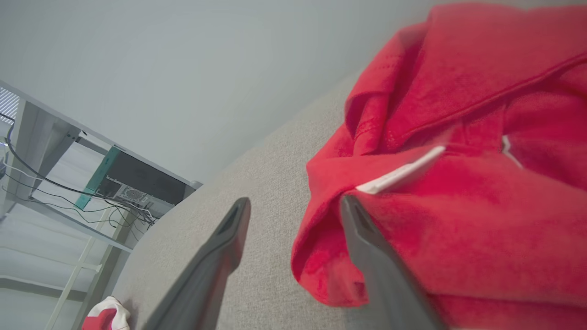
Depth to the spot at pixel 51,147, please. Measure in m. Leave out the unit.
0.830
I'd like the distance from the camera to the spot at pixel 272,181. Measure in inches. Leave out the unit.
10.7
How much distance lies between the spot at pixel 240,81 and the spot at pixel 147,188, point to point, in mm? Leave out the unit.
833
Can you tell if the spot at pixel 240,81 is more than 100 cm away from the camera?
no
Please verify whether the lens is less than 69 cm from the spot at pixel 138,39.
yes
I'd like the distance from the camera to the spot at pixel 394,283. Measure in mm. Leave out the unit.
64
